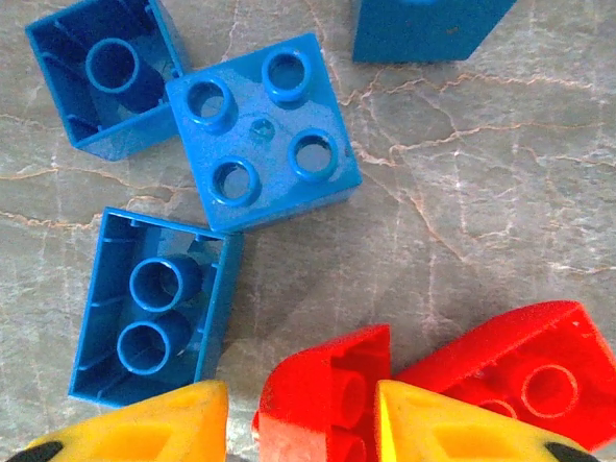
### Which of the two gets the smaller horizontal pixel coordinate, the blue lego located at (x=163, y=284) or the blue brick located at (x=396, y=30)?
The blue lego.

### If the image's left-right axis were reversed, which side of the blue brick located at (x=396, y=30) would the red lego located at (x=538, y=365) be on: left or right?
Left.

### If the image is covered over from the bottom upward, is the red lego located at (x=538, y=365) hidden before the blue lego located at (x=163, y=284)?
Yes.

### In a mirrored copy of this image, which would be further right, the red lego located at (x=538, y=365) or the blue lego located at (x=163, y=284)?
The blue lego.

